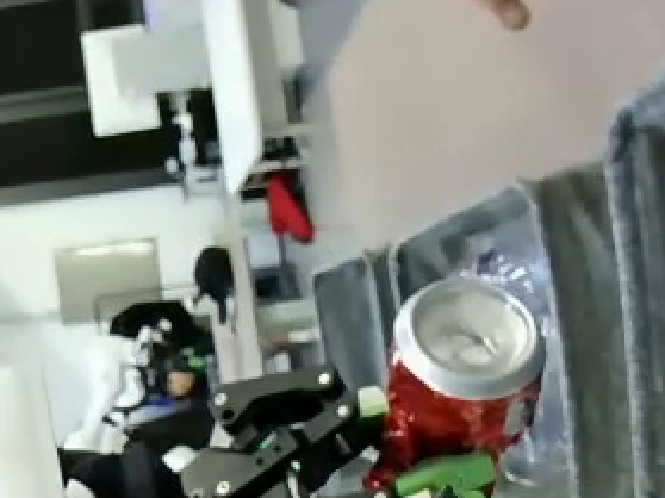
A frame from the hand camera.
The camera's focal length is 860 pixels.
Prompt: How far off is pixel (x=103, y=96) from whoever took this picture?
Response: Depth: 4.77 meters.

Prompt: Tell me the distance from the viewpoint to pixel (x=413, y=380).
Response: I'd estimate 0.30 meters.

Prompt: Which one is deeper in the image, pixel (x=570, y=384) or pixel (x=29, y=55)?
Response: The more distant is pixel (x=29, y=55).

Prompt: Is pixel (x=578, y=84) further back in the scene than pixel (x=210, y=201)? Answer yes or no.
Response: No.

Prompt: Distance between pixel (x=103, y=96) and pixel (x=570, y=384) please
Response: approx 4.60 meters

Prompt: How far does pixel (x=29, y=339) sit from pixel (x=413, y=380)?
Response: Somewhere around 5.92 meters.

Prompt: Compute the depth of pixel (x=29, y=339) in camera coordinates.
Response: Roughly 5.79 meters from the viewpoint.

